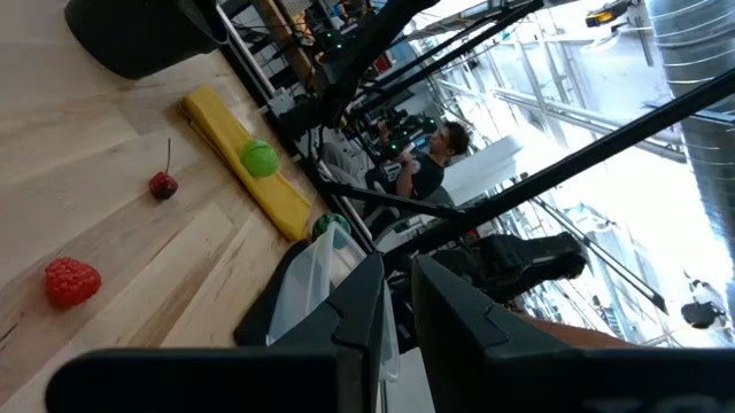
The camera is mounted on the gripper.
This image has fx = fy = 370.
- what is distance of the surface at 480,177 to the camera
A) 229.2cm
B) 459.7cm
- B
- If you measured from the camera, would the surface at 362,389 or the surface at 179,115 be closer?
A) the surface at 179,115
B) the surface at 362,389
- B
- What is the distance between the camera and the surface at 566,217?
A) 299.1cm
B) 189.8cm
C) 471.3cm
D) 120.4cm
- C
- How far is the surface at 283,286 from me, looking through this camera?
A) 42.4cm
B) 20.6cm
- A
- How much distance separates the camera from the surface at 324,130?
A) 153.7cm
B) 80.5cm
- B
